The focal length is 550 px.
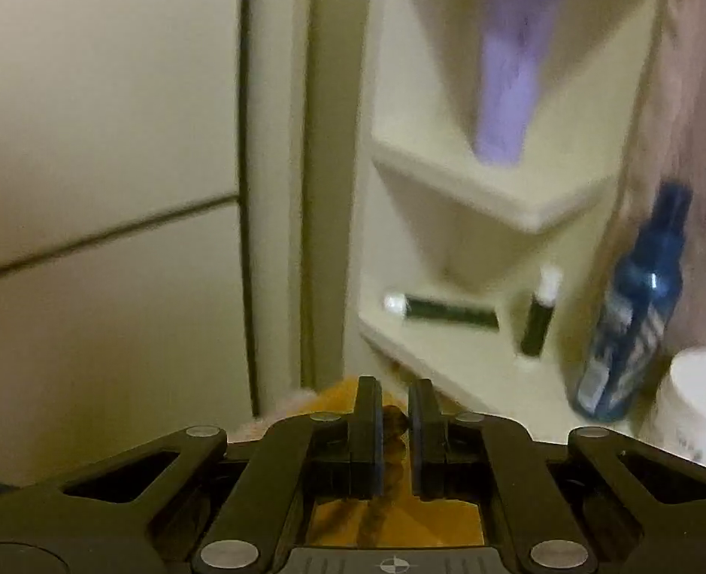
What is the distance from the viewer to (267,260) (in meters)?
0.566

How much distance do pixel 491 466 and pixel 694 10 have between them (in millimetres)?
277

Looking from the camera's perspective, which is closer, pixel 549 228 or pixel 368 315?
pixel 549 228

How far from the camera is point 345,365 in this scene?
424 mm

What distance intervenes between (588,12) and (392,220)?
0.187m

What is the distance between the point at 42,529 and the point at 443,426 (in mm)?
69

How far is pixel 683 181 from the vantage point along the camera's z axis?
26.7 cm

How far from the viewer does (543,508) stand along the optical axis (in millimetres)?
66

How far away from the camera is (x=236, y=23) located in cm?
45.7

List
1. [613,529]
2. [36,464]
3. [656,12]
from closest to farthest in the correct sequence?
[613,529]
[656,12]
[36,464]

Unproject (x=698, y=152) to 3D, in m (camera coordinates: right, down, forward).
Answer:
(0.185, -0.071, 0.256)

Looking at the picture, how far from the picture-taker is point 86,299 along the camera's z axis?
1.600 feet

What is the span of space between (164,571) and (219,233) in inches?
20.63

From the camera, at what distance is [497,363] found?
36.2cm

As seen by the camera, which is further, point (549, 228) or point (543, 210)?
point (549, 228)

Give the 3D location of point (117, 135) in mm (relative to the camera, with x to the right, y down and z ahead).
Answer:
(-201, -126, 437)

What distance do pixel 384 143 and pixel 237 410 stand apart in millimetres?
479

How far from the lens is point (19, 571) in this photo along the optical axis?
0.163 ft

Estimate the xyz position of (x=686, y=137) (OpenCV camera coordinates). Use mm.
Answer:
(180, -80, 259)

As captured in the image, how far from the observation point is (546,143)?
0.337 meters

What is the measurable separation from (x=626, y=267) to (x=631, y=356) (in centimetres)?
5.0

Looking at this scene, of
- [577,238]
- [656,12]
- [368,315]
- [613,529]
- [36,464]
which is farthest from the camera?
[36,464]

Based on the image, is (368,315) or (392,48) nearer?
(392,48)
